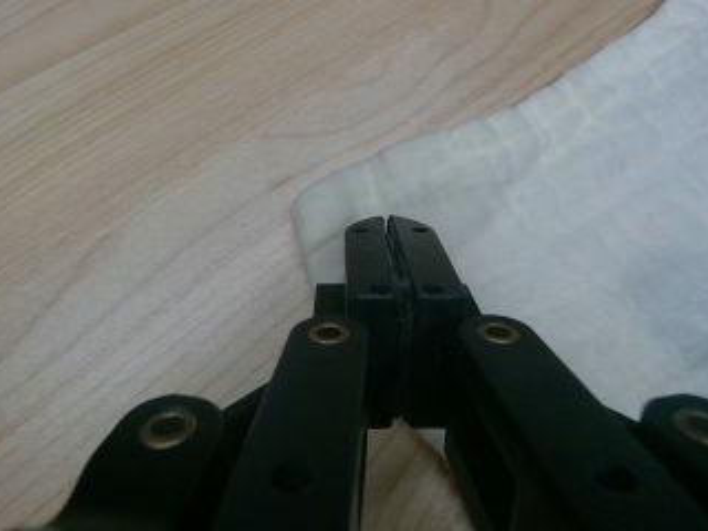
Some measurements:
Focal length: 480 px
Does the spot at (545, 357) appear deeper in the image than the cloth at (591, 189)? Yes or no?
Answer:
No
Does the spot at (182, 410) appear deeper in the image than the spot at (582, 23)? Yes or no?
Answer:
No
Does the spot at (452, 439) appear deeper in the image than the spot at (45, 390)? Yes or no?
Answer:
No
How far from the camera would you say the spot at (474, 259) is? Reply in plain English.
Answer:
Around 11.5 cm.
